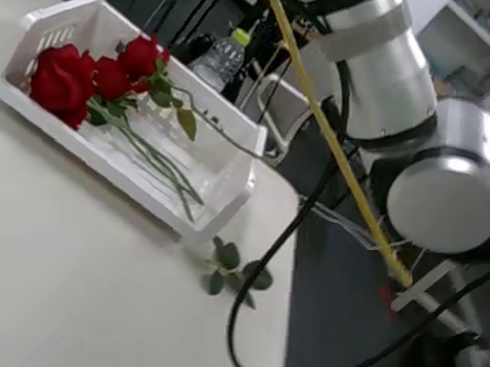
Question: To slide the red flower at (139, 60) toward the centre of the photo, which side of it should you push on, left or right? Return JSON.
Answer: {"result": "left"}

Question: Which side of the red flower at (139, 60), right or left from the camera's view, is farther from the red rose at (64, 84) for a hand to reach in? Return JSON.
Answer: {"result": "right"}

